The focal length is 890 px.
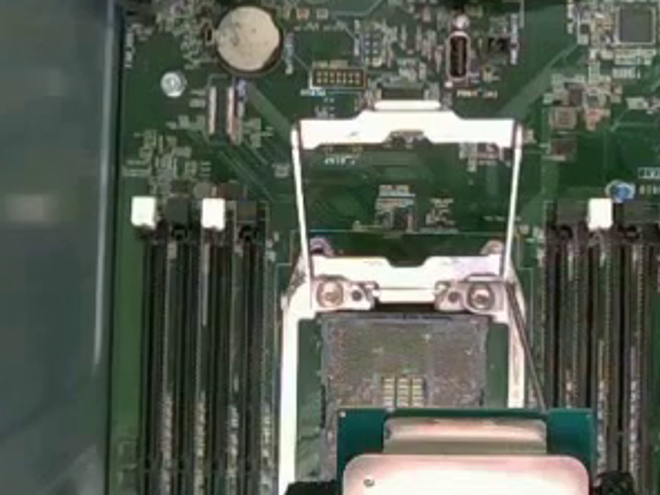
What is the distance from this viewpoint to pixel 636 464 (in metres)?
0.27

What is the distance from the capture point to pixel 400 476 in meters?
0.15

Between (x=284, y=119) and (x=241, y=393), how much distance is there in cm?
8.6

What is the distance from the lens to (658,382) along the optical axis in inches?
10.40

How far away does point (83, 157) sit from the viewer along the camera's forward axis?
0.26m

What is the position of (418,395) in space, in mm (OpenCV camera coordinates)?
(27, 45, 277)

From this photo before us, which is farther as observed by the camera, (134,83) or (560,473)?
(134,83)

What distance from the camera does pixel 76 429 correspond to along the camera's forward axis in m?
0.27

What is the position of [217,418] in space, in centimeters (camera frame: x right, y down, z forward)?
(-3.4, 5.2, 28.2)

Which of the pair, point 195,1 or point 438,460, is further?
point 195,1

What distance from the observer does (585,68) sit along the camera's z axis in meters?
0.27

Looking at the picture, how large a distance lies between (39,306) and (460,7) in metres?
0.15

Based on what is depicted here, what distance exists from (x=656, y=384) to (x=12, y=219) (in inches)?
7.36

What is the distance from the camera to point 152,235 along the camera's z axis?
274 millimetres

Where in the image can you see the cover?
[400, 134]

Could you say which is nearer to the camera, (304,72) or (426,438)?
(426,438)

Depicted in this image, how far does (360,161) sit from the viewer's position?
0.28 metres
